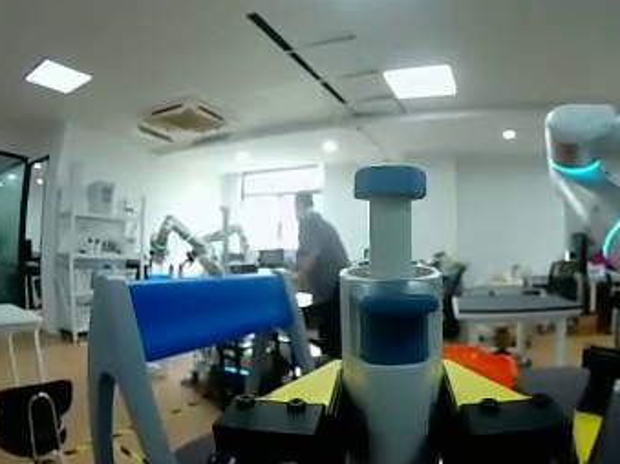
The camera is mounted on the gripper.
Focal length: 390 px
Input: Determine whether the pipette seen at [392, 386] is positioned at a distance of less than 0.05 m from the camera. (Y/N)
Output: N
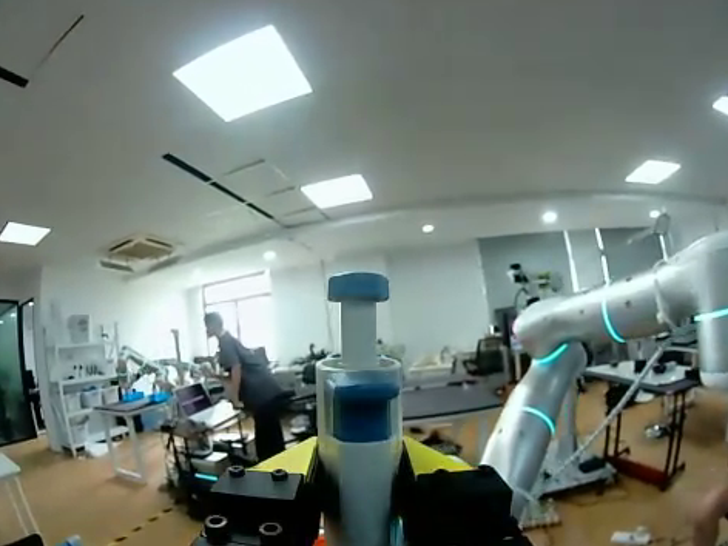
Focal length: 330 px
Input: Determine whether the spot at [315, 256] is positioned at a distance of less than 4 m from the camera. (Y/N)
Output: N
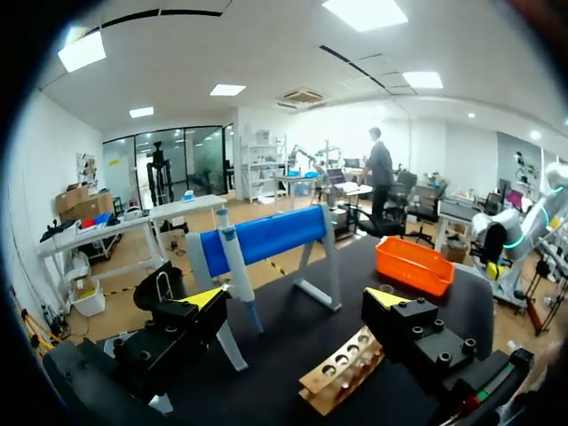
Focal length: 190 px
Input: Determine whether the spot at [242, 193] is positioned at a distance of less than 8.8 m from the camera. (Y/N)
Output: Y
